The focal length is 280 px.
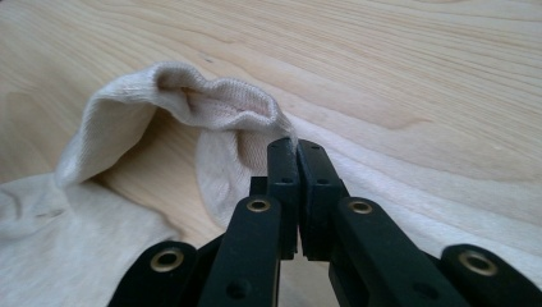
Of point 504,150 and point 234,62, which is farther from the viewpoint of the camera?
point 234,62

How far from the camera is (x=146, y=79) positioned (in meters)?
0.107

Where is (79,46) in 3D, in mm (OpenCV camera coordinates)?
(-166, -93, 239)

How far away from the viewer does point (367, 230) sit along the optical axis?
0.202 feet

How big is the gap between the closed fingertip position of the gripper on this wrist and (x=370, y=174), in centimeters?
3.9

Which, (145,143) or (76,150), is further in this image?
(145,143)

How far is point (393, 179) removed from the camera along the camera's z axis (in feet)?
0.402

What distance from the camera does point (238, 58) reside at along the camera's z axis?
0.607 ft

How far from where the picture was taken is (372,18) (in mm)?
175

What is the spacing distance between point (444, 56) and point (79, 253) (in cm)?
21.1

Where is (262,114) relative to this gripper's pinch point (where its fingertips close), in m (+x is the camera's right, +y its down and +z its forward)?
(-0.012, -0.023, 0.003)

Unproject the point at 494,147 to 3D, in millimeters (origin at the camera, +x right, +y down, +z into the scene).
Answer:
(97, -2, 119)

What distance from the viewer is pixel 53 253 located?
0.451 ft

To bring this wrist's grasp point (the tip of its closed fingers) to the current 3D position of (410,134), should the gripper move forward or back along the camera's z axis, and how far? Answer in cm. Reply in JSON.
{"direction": "forward", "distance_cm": 1.8}

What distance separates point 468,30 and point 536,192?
0.314 ft

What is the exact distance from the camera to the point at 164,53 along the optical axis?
0.679ft

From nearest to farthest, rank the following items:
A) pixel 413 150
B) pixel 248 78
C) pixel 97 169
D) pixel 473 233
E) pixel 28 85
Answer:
pixel 473 233
pixel 413 150
pixel 97 169
pixel 248 78
pixel 28 85

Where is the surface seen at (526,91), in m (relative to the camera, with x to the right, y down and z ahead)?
(0.119, -0.029, 0.128)

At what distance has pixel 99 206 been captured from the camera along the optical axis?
0.144 m

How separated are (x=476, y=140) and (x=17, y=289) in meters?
0.225

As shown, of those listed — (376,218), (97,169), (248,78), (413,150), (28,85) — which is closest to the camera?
(376,218)

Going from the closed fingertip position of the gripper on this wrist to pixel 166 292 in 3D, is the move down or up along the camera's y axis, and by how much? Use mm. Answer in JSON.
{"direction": "down", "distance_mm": 19}

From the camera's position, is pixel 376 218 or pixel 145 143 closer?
pixel 376 218

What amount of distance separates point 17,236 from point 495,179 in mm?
233

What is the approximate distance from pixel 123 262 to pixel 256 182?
0.085 meters

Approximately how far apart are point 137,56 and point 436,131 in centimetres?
20.8

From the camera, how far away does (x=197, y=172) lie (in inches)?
5.73
